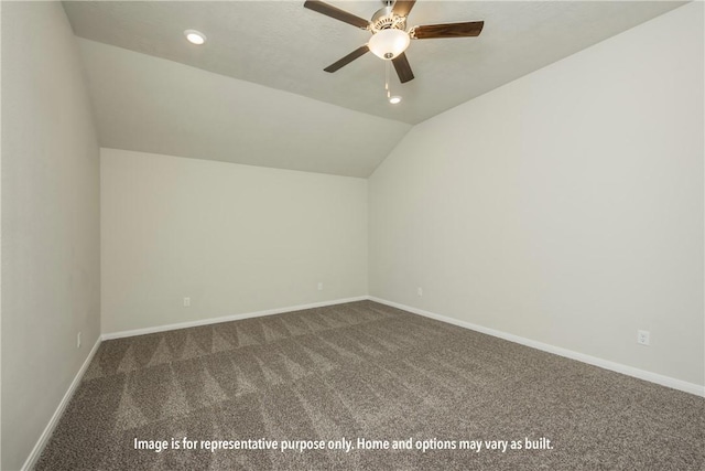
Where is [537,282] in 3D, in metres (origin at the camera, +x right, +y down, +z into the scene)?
(1.98, 0.51, 3.08)

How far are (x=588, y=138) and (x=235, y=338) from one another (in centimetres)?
430

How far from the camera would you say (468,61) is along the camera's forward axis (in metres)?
2.86

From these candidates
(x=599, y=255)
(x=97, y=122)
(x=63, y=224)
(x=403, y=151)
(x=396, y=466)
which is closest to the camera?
(x=396, y=466)

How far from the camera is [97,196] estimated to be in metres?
3.30

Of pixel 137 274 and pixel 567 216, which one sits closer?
pixel 567 216

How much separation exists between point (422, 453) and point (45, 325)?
7.76ft

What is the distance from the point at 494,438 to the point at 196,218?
13.4 ft

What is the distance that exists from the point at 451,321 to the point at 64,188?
423 cm

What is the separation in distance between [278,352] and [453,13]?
3.44 m

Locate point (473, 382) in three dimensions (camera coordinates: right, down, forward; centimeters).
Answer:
(100, 122, 239)

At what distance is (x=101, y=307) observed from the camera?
3.42 metres

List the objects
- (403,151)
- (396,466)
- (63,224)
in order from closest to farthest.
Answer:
(396,466) < (63,224) < (403,151)

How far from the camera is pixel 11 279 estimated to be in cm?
137

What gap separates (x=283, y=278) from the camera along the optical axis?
469 centimetres

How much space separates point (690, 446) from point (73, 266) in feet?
14.3

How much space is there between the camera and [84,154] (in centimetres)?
272

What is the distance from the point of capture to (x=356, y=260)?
17.9 feet

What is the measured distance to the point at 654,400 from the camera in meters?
2.09

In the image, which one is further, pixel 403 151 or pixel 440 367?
pixel 403 151

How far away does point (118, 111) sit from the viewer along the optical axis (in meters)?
3.16

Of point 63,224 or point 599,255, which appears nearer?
point 63,224

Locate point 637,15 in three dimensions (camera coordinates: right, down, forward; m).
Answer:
(2.28, -1.75, 2.30)
